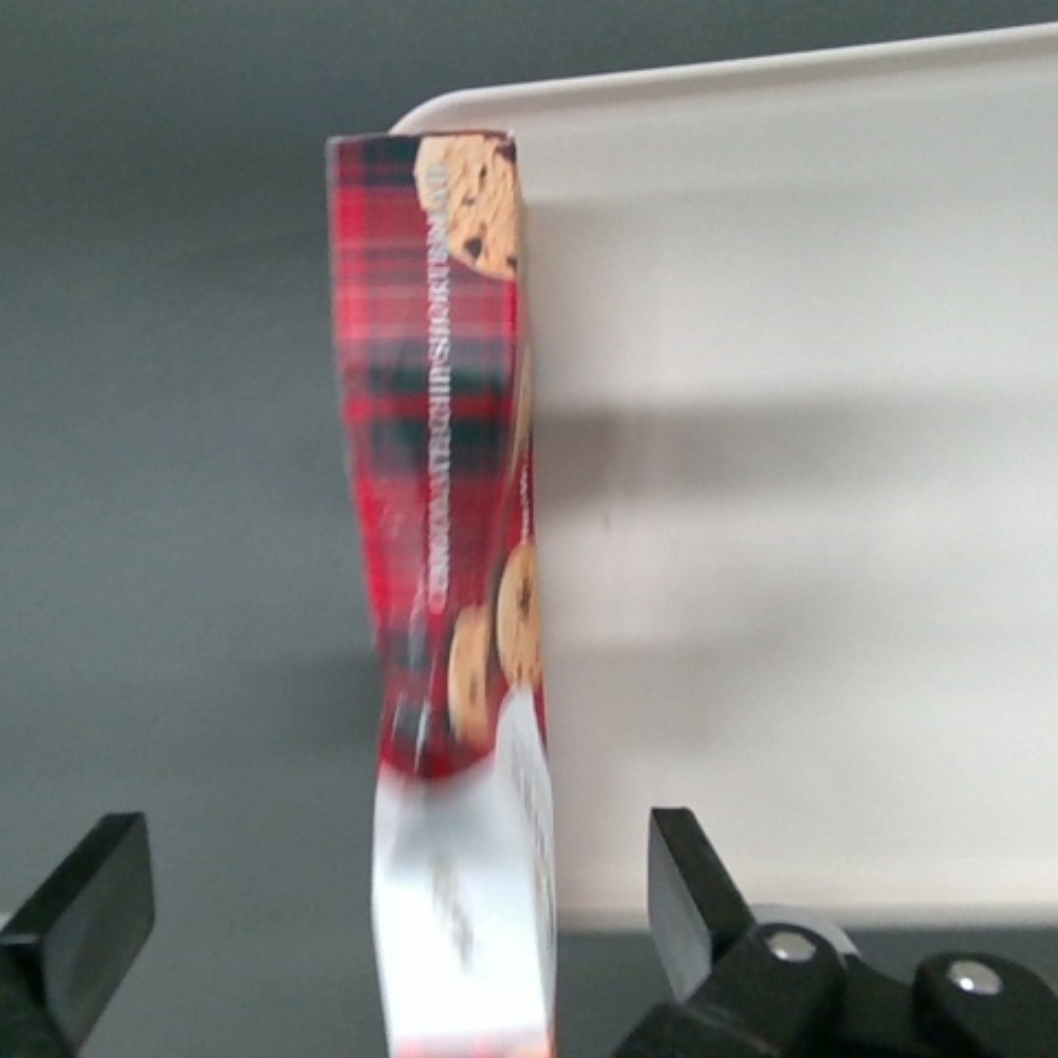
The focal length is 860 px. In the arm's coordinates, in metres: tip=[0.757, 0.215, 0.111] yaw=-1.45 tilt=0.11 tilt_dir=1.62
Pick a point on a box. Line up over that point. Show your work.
Box: pixel (446, 488)
Where the gripper would land: (402, 788)
Gap right in the image ≈ 0.009 m
Gap up in the image ≈ 0.061 m
Image right, in the arm's axes = (cos(yaw), sin(yaw)) = (cos(-1.45), sin(-1.45)) = (0.121, -0.993)
Image up, in the arm's axes = (-sin(yaw), cos(yaw)) = (0.993, 0.121)
Move = gap right × image right + gap up × image up = 0.009 × (0.121, -0.993) + 0.061 × (0.993, 0.121) = (0.062, -0.002) m
Target = tip + move = (0.757, 0.215) + (0.062, -0.002) = (0.819, 0.213) m
Distance to move = √(0.062² + (-0.002)²) = 0.062 m
Already lined up (within 0.02 m)? 0.062 ≥ 0.02, so no
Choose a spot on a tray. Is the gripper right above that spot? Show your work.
Tray: pixel (847, 441)
Where the gripper would land: (402, 788)
Gap right in the image ≈ 0.116 m
Gap up in the image ≈ 0.066 m
Image right, in the arm's axes = (cos(yaw), sin(yaw)) = (cos(-1.45), sin(-1.45)) = (0.121, -0.993)
Image up, in the arm's axes = (-sin(yaw), cos(yaw)) = (0.993, 0.121)
Move = gap right × image right + gap up × image up = 0.116 × (0.121, -0.993) + 0.066 × (0.993, 0.121) = (0.080, -0.107) m
Target = tip + move = (0.757, 0.215) + (0.080, -0.107) = (0.837, 0.108) m
Distance to move = √(0.080² + (-0.107)²) = 0.134 m
Lined up (within 0.02 m)? 0.134 ≥ 0.02, so no
